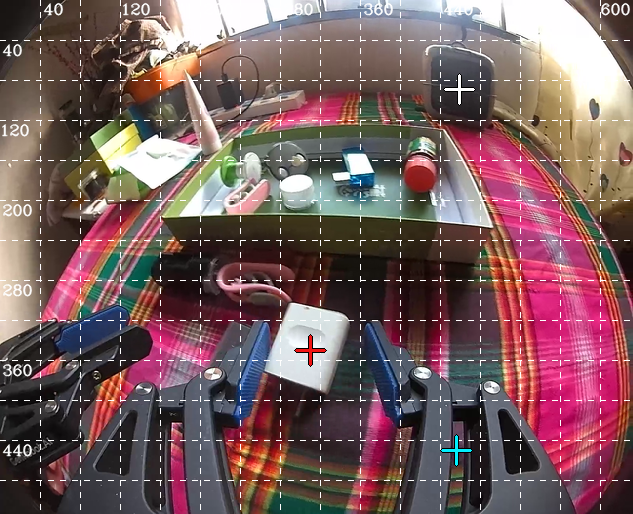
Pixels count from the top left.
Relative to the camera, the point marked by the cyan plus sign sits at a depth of 7.9 cm.
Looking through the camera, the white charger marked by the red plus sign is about 11.0 cm away.
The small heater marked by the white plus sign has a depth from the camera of 24.1 cm.
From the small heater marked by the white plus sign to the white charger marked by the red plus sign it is 39.2 cm.
